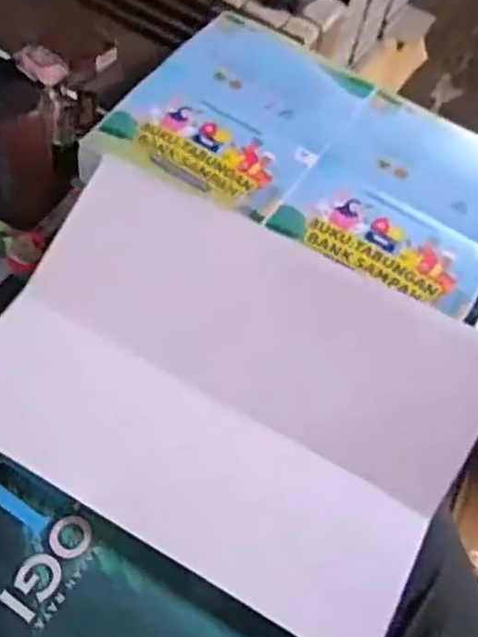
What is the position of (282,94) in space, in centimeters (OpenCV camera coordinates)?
(3.1, -17.9, 58.6)

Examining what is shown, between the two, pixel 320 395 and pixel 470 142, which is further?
pixel 470 142

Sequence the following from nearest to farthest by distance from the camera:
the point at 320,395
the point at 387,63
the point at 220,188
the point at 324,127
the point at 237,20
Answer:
the point at 320,395 → the point at 220,188 → the point at 324,127 → the point at 237,20 → the point at 387,63

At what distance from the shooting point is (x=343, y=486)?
1.450 feet

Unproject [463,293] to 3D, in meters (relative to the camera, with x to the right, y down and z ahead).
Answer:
(0.153, -0.015, 0.509)

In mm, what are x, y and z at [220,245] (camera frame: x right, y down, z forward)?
(-14, -49, 483)

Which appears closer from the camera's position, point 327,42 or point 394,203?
point 394,203

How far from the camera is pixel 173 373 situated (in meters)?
0.460

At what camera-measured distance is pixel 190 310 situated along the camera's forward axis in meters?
0.472

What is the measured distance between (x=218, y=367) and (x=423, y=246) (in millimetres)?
179

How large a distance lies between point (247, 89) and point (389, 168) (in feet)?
0.432

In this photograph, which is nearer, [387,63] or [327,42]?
[327,42]

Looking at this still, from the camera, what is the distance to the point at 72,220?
473 millimetres

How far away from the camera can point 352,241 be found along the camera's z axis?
51.9 cm

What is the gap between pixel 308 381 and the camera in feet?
1.521

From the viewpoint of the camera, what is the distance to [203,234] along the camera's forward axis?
48.4 cm

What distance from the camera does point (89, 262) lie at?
46.7 cm

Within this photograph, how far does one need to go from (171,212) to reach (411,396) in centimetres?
20.2

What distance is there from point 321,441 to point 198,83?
314mm

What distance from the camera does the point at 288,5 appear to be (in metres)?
1.505

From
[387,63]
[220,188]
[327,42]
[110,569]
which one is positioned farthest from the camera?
[387,63]

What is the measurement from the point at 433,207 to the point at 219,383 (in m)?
0.222

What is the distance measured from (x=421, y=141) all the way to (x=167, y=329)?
0.878ft
